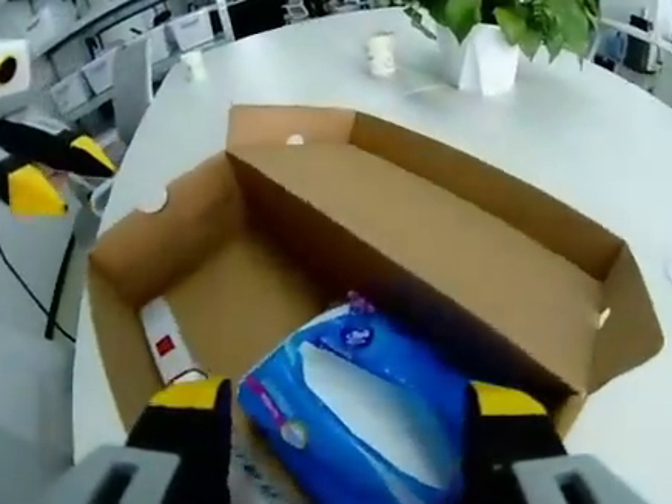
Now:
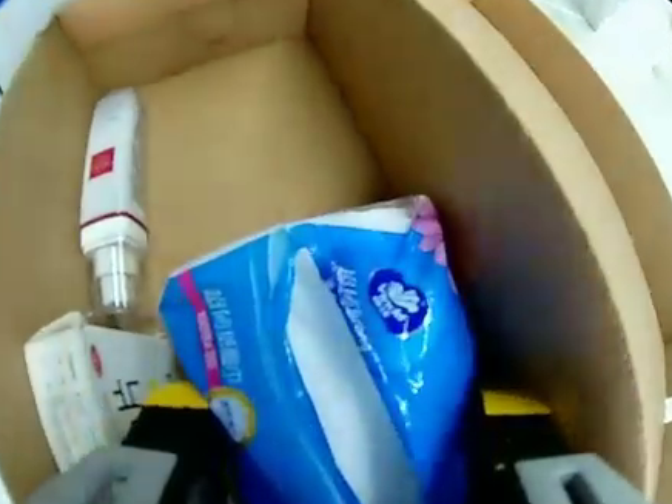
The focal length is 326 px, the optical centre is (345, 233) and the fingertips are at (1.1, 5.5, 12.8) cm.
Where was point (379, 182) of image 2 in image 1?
[332, 289]
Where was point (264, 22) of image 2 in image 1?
[223, 224]
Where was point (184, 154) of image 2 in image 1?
[212, 327]
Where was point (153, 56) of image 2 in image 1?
[162, 270]
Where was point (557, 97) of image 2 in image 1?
[436, 181]
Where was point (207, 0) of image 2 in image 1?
[183, 224]
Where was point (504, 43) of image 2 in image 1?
[382, 163]
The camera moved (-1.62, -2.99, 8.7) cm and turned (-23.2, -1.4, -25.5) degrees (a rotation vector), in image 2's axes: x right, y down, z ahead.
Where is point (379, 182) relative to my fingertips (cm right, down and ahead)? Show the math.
In image 1: (332, 289)
Lens distortion: small
Without the rotation = (332, 289) rotated by (23.2, 1.4, 25.5) degrees = (346, 150)
Disparity in x = 346 − 379 = -33 px
Pixels from centre = 346 − 345 = 1 px
Depth = (focal length × move right − pixels from centre × move ahead) ÷ disparity = (326 × (-1.62) − 1 × 8.7) ÷ (-33) = (-528.12 − 8.7) ÷ (-33) = -536.82 ÷ (-33) = 16.3 cm
Right of the camera = (x − centre x) × depth ÷ focal length = (379 − 345) × 16.3 ÷ 326 = 1.7 cm
Down from the camera = (y − centre y) × depth ÷ focal length = (182 − 233) × 16.3 ÷ 326 = -2.6 cm
From the fingertips = (right, down, depth) − fingertips = (1.7, -2.6, 16.3) − (1.1, 5.5, 12.8) = (0.6, -8.1, 3.5) cm
Between the fingers? no
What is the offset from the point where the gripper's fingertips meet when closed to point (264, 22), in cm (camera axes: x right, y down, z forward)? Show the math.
In image 1: (223, 224)
Lens distortion: too large to triangulate
Depth by eye ≈ 16.5 cm
Right of the camera ≈ -5.0 cm
Down from the camera ≈ -13.0 cm
From the fingertips = (right, down, depth) − fingertips = (-5.0, -13.0, 16.5) − (1.1, 5.5, 12.8) = (-6.1, -18.5, 3.7) cm
Between the fingers? no
